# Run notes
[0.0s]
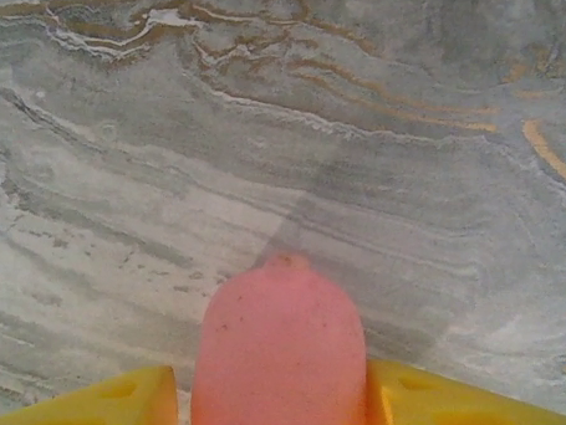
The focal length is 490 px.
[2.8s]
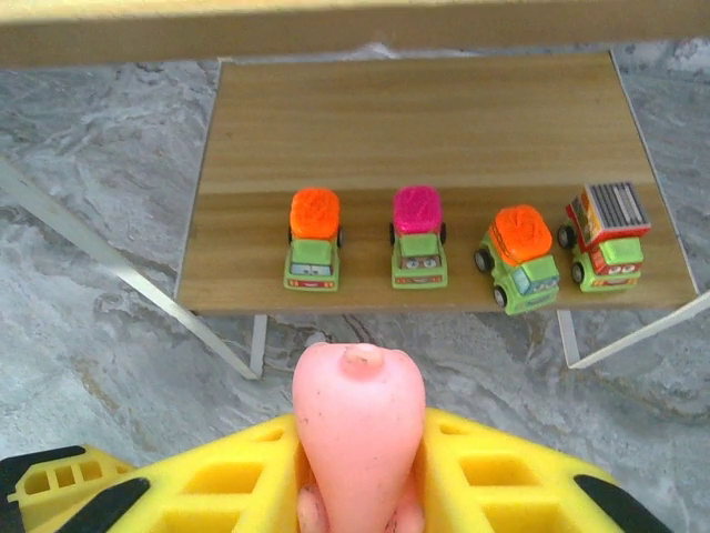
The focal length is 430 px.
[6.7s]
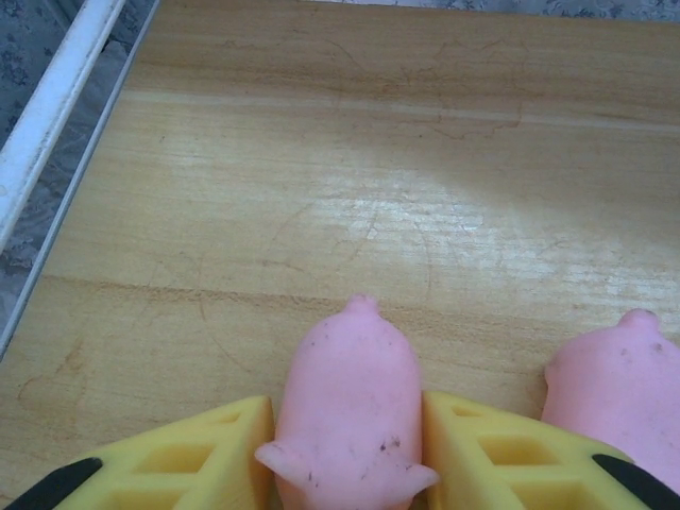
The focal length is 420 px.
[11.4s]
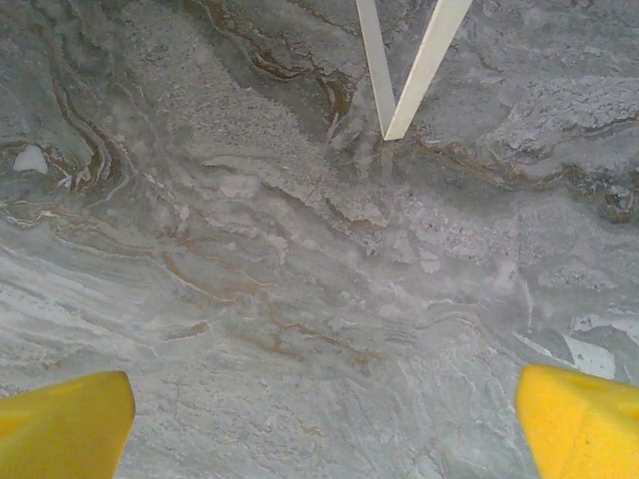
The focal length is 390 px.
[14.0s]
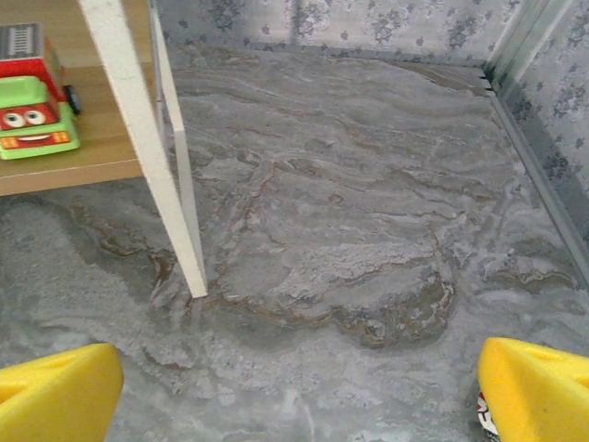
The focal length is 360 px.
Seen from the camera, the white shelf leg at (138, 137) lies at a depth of 151 mm.
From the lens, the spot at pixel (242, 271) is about 317 mm away.
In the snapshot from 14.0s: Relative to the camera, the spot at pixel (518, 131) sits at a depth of 489 mm.
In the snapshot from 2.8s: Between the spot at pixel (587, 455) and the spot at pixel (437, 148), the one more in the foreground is the spot at pixel (437, 148).
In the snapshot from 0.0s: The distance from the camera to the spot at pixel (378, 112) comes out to 101 mm.
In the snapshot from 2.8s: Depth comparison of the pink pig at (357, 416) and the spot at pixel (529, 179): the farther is the spot at pixel (529, 179).
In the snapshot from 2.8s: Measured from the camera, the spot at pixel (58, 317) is 419 mm away.
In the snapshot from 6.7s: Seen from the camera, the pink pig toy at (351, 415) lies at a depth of 78 mm.
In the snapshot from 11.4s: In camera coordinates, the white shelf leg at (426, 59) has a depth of 158 mm.
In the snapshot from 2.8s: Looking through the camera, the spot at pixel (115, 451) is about 366 mm away.
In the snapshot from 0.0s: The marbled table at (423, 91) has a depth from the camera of 101 mm.
